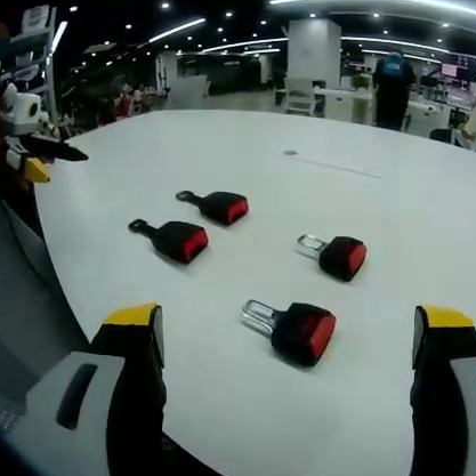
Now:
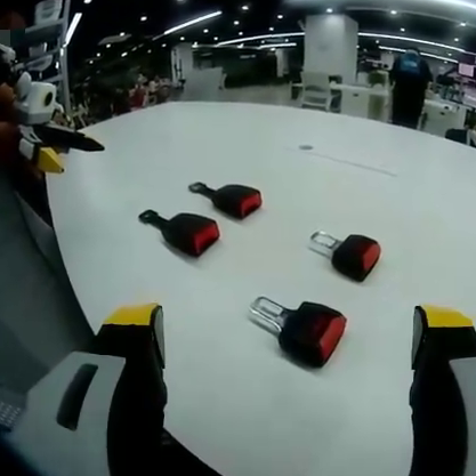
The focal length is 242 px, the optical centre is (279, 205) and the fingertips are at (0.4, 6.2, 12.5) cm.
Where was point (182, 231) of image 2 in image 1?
[171, 239]
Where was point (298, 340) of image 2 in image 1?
[290, 339]
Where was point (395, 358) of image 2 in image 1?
[388, 357]
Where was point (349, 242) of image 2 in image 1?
[335, 244]
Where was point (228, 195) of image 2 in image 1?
[215, 202]
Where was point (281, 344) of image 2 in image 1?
[273, 345]
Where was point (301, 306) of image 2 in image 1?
[291, 307]
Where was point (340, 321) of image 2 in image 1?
[330, 320]
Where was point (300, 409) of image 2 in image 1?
[296, 407]
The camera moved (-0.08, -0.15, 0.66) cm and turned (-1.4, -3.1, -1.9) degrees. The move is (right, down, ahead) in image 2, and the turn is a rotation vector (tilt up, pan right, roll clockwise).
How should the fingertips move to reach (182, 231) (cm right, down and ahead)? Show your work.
Match in image 1: (171, 239)
Lens distortion: small
With the camera's turn undone = (171, 239) rotated by (1.4, 3.1, 1.9) degrees = (186, 229)
Disparity in x = 186 - 182 = 4 px, too small to triangulate
Estimated depth ≈ 29.0 cm
Right of the camera ≈ -12.3 cm
Down from the camera ≈ 3.2 cm
Offset = (right, down, depth) - fingertips = (-12.3, 3.2, 29.0) - (0.4, 6.2, 12.5) = (-12.7, -3.0, 16.5) cm
Between the fingers? no
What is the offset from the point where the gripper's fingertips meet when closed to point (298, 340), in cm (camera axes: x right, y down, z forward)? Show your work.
Match in image 1: (290, 339)
Lens distortion: too large to triangulate
Estimated depth ≈ 17.8 cm
Right of the camera ≈ 1.6 cm
Down from the camera ≈ 11.1 cm
Offset = (right, down, depth) - fingertips = (1.6, 11.1, 17.8) - (0.4, 6.2, 12.5) = (1.2, 4.9, 5.3) cm
Between the fingers? no
